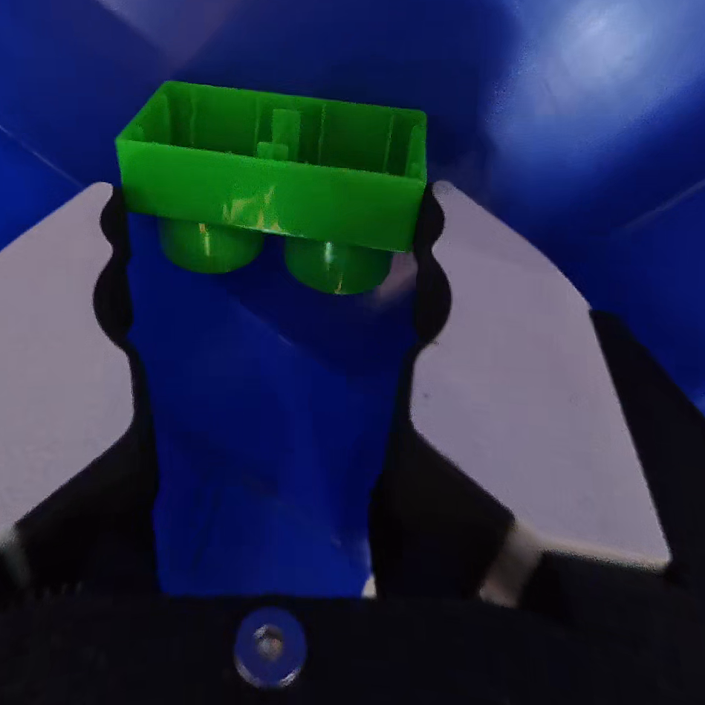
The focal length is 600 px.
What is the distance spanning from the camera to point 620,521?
0.07 meters

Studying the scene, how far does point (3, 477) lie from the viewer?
0.07 metres

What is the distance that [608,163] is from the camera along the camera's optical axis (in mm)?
139

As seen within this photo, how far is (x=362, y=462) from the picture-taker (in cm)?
18.9

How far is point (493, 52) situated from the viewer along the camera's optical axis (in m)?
0.12

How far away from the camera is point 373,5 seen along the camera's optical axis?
11.8 centimetres

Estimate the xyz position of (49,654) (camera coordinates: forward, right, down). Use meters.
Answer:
(0.052, -0.025, 0.024)

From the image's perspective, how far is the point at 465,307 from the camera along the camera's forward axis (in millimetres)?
93

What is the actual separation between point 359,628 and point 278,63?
117 millimetres

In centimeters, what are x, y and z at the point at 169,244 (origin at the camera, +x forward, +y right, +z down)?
(13.5, -4.4, -2.6)

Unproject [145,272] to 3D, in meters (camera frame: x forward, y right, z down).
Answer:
(0.168, -0.061, -0.024)

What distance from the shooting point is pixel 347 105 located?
0.13m

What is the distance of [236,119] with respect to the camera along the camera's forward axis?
131mm
